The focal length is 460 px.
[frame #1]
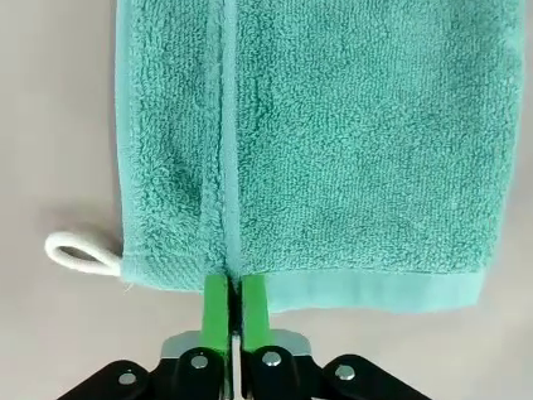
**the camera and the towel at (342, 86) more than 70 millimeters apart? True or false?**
true

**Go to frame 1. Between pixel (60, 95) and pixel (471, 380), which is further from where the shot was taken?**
Pixel (471, 380) sits farther back.

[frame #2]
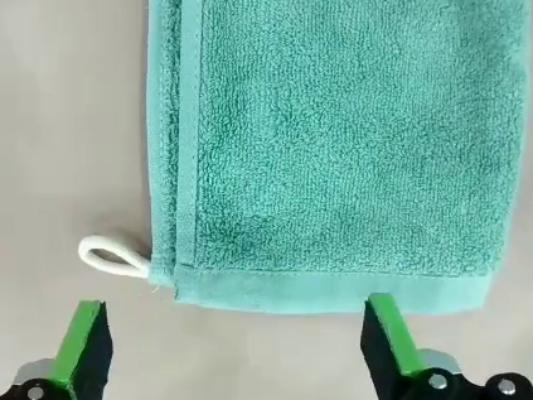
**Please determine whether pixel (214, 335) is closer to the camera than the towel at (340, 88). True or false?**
false

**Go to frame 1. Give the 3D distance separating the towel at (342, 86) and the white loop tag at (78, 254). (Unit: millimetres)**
~125 millimeters

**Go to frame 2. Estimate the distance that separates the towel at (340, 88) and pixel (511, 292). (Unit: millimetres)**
Best guess: 173 millimeters.

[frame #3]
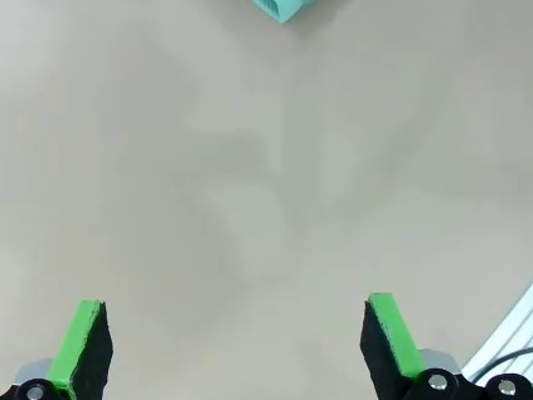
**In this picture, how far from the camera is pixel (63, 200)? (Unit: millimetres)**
Depth: 284 millimeters.

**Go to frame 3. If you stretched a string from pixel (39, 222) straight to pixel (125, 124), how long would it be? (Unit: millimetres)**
Estimated: 90 millimeters.

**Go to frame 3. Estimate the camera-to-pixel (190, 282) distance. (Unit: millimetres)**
Somewhere near 297 millimeters.

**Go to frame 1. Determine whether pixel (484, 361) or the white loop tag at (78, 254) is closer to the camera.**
Should be the white loop tag at (78, 254).

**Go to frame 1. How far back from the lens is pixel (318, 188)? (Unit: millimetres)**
178 millimeters, roughly.

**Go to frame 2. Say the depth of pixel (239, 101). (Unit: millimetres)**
That's 175 millimeters.

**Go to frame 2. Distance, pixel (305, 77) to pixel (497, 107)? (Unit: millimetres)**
Somewhere around 96 millimeters.

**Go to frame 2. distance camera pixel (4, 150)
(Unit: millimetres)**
Roughly 167 millimeters from the viewpoint.

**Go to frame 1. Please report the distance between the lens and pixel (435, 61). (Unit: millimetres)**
170 millimeters, roughly.

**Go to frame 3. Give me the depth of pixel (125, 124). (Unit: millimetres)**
The depth is 283 millimeters.

